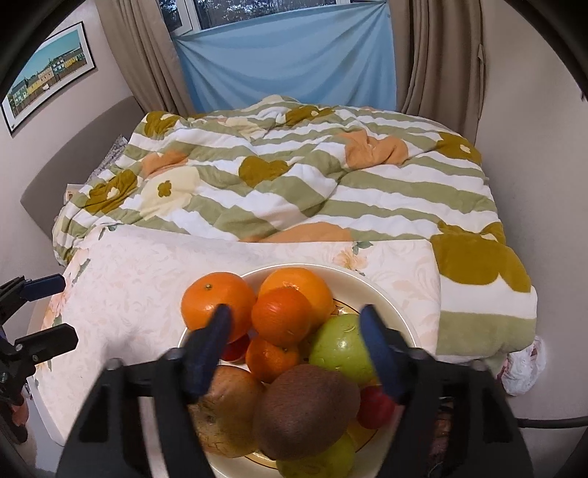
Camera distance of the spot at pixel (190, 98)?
About 1.134 m.
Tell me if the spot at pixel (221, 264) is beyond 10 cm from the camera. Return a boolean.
True
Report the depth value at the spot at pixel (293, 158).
About 0.674 m.
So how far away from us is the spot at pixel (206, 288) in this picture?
About 0.148 m.
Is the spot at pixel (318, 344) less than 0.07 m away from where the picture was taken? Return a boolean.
False
